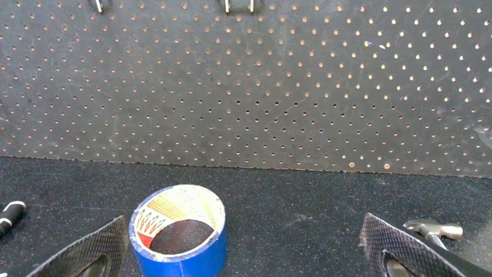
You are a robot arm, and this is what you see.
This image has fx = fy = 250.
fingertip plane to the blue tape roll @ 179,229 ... 0.128 meters
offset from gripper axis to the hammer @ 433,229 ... right 0.200 meters and down 0.137 meters
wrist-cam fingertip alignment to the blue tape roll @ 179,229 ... left 0.076 meters and down 0.149 meters
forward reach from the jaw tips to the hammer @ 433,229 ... 0.121 meters
